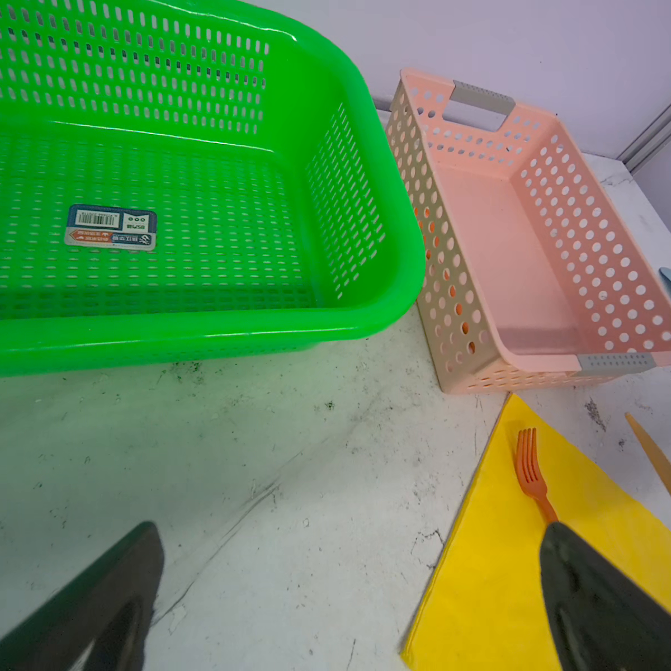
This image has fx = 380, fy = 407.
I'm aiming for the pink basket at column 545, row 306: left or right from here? Right
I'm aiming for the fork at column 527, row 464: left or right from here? Right
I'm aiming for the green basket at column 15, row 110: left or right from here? Left
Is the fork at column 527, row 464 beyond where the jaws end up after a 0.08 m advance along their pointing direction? Yes
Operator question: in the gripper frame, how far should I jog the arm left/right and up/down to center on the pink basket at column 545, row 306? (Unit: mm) Right: 204 mm and down: 69 mm
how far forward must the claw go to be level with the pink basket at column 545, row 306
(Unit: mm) Approx. 301 mm
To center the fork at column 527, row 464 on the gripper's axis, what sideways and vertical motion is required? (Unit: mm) Right: 138 mm and down: 134 mm
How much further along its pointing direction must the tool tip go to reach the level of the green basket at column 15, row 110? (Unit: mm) Approx. 256 mm
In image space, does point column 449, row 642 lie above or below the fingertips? Below
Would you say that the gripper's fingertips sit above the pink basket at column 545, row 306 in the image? No
